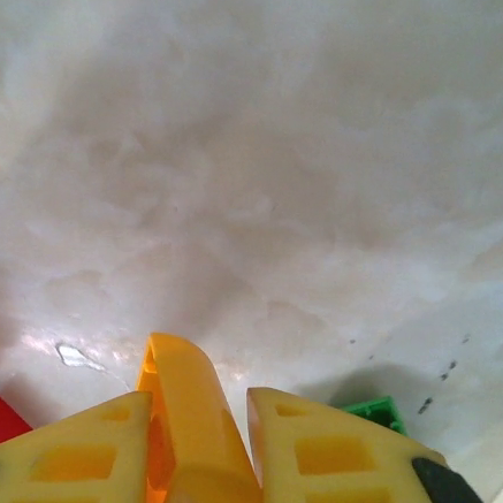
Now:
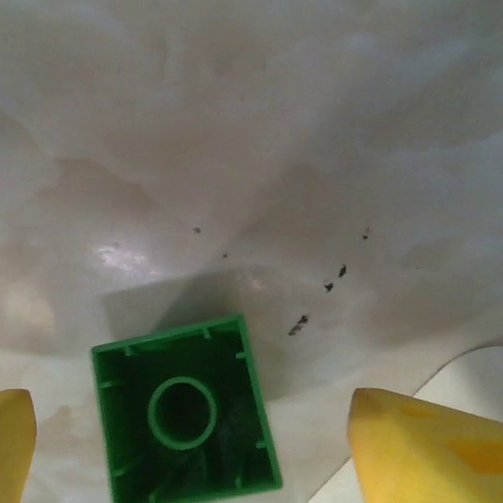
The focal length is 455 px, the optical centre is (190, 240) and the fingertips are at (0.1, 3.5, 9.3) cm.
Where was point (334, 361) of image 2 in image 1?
[455, 434]
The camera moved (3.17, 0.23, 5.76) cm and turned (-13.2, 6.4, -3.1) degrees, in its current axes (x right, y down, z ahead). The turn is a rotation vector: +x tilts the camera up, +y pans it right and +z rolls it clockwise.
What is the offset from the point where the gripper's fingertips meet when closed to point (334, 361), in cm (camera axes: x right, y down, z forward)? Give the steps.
In image 1: (455, 434)
Lens distortion: small
Corrected for the turn = (455, 434) rotated by (13.2, -6.4, 3.1) degrees = (369, 323)
Shift in y = 323 - 361 = -38 px
Pixels from centre = 323 - 240 = 83 px
Depth = (focal length · move down - pixels from centre · move ahead) / shift = (455 · 0.23 - 83 · 5.76) / (-38) = (104.65 - 478.08) / (-38) = -373.43 / (-38) = 9.8 cm
Right of the camera = (x - centre x) · depth / focal length = (334 - 190) · 9.8 / 455 = 3.1 cm
Down from the camera = (y - centre y) · depth / focal length = (361 - 240) · 9.8 / 455 = 2.6 cm
From the fingertips = (right, down, depth) - fingertips = (3.1, 2.6, 9.8) - (0.1, 3.5, 9.3) = (3.0, -0.9, 0.5) cm
Is that point where the fingertips would close? maybe
